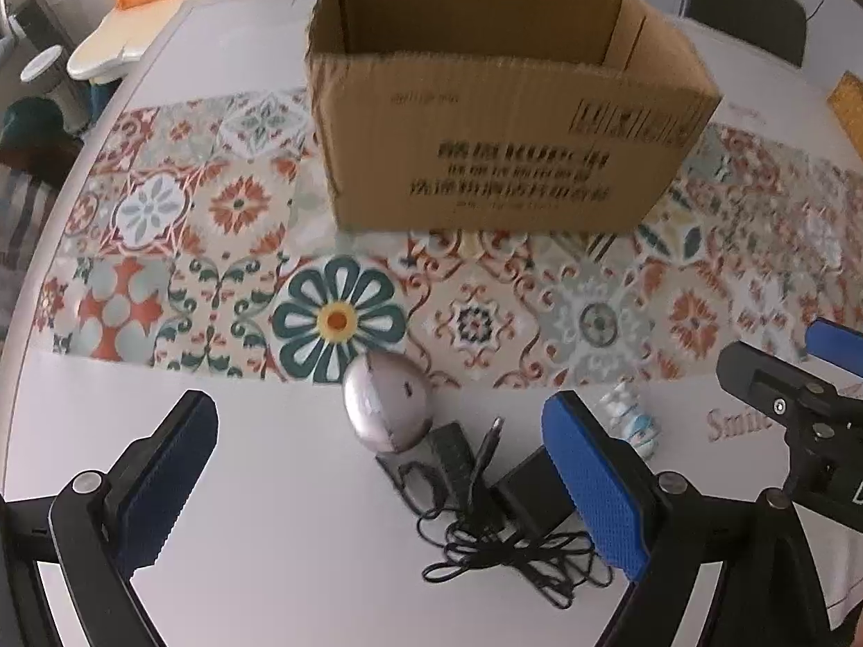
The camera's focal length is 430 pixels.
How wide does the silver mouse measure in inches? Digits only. 1.9
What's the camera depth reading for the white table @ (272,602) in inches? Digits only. 7.8
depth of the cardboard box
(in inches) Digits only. 8.6
